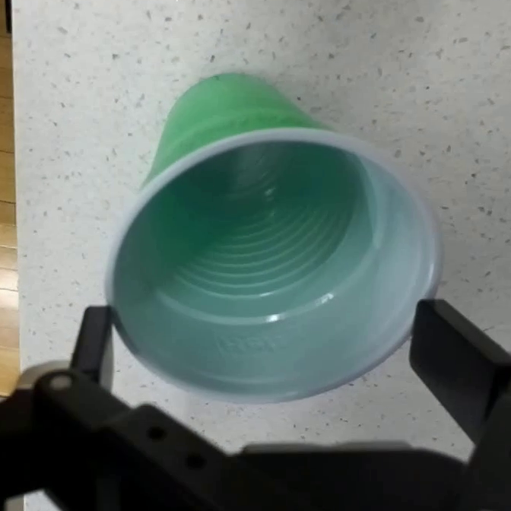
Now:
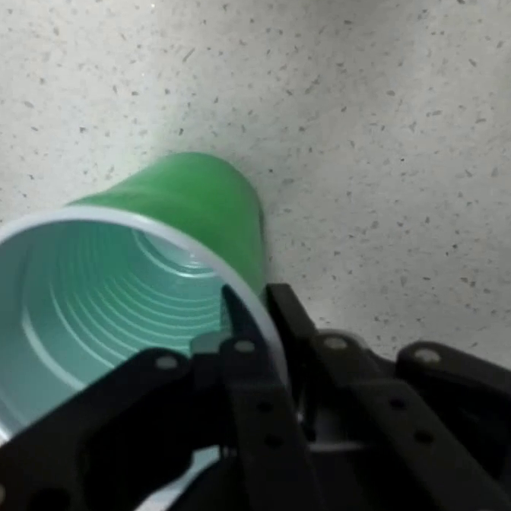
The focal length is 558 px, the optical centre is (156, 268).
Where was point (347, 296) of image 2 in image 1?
hidden
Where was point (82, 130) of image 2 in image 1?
[114, 57]
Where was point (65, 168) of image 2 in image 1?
[96, 96]
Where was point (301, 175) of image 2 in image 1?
[328, 103]
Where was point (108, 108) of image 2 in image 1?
[141, 34]
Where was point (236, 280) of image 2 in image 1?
moved
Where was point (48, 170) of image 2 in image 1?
[79, 98]
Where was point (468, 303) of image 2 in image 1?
[484, 232]
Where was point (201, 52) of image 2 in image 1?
out of view
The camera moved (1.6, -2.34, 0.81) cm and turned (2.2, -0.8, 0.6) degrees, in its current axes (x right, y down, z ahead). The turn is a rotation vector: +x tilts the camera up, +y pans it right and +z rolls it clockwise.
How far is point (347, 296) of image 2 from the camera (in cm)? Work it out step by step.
In image 1: hidden, so can't triangulate
Depth: about 25.0 cm
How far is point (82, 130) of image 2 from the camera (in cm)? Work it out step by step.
In image 1: (114, 57)
Lens distortion: small
Without the rotation = (114, 57) rotated by (-2.2, 0.8, -0.6) degrees = (120, 82)
Shift in y = 82 - 130 = -48 px
Pixels from centre = 82 - 268 = -186 px
Depth = (focal length * move down - pixels from centre * move ahead) / shift = (558 * (-2.34) - (-186) * 0.81) / (-48) = (-1305.72 - (-150.66)) / (-48) = -1155.06 / (-48) = 24.1 cm
